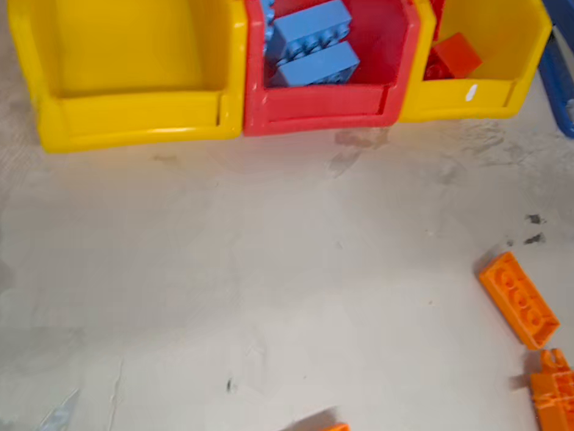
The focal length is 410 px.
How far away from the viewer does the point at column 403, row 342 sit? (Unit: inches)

It's about 11.6 in away.

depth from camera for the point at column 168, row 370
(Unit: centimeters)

23.8 cm or so.

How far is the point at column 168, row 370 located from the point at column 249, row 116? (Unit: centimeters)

15.5 cm or so.

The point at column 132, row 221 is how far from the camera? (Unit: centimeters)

About 25.8 cm.

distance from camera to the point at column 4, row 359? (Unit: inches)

About 8.4 in.

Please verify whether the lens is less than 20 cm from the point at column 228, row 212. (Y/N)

N

